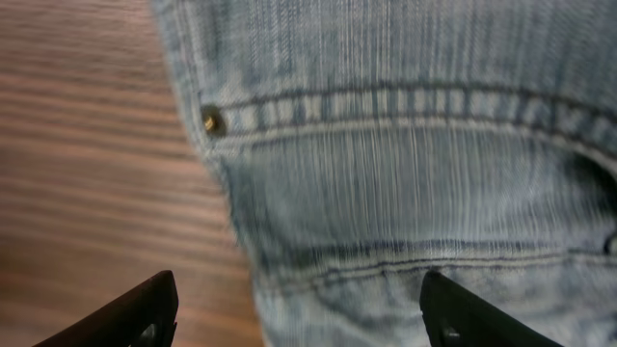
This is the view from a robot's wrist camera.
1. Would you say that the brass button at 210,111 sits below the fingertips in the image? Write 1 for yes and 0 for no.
0
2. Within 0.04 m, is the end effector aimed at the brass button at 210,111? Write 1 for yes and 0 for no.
0
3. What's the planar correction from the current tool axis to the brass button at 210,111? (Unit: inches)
Left: 1.1 in; up: 1.9 in
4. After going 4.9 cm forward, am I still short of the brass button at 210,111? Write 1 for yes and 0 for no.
0
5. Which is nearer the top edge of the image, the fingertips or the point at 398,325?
The fingertips
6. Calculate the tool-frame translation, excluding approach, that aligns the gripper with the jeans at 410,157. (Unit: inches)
Right: 1.2 in; up: 1.5 in
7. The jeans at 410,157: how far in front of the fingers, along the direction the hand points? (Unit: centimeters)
Approximately 1.3 cm
